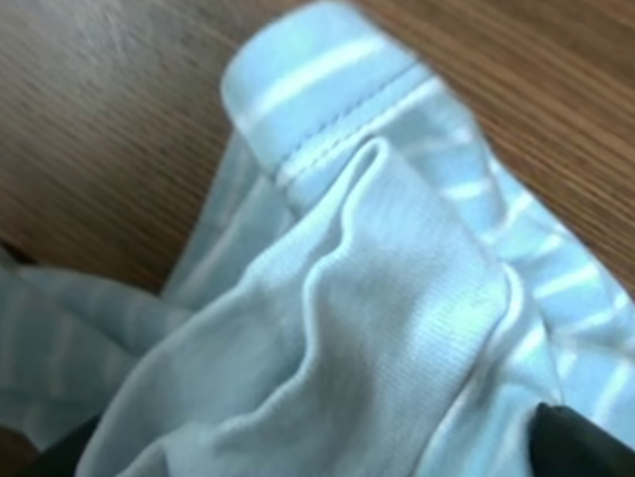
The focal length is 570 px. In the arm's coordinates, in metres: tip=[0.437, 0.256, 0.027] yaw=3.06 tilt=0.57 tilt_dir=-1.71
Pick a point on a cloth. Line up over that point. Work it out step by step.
Cloth: pixel (388, 305)
Spot straight below the gripper: (350, 429)
Error right in the picture ≈ 0.004 m
Error up in the picture ≈ 0.020 m
Picture right, in the arm's axes = (cos(yaw), sin(yaw)) = (cos(3.06), sin(3.06)) = (-0.997, 0.082)
Picture up, in the arm's axes = (-sin(yaw), cos(yaw)) = (-0.082, -0.997)
Move = error right * picture right + error up * picture up = 0.004 * (-0.997, 0.082) + 0.020 * (-0.082, -0.997) = (-0.006, -0.020) m
Target = tip + move = (0.437, 0.256) + (-0.006, -0.020) = (0.431, 0.236) m
Distance to move = sqrt((-0.006)^2 + (-0.020)^2) = 0.021 m
Lined up to begin with (within 0.02 m)? 0.021 >= 0.02, so no
